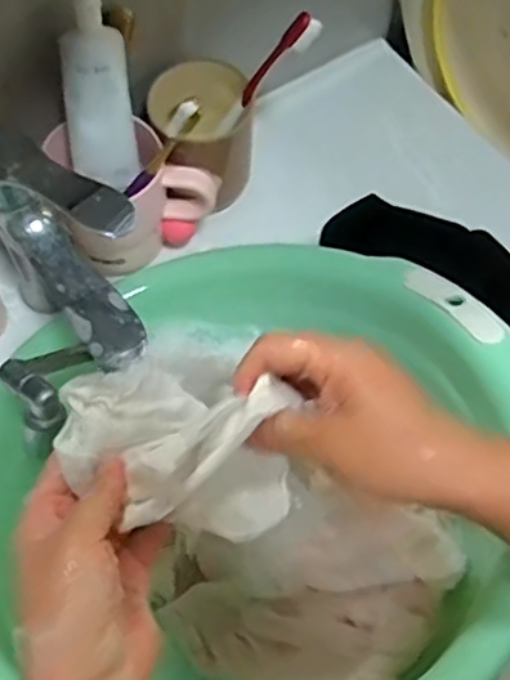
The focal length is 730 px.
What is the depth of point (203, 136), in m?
0.531
